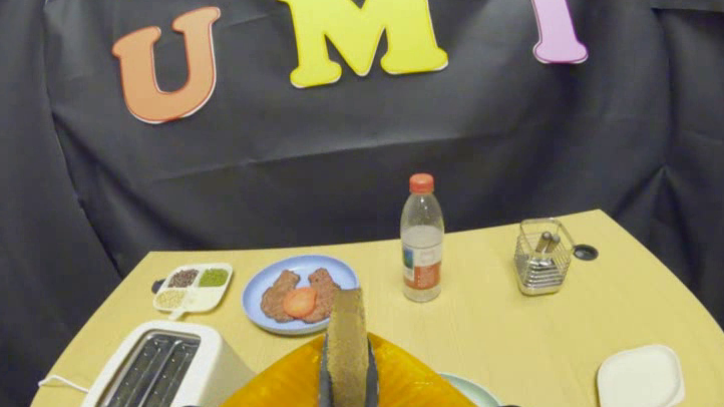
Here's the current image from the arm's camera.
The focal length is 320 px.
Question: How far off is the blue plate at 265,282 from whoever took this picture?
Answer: 58.6 cm.

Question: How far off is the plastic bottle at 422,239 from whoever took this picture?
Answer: 45.4 cm.

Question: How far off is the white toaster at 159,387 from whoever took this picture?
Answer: 20.3 cm.

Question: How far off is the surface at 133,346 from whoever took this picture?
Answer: 24.5 cm.

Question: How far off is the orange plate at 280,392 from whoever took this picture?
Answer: 9.0 cm.

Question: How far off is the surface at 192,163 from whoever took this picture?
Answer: 74.3 cm.

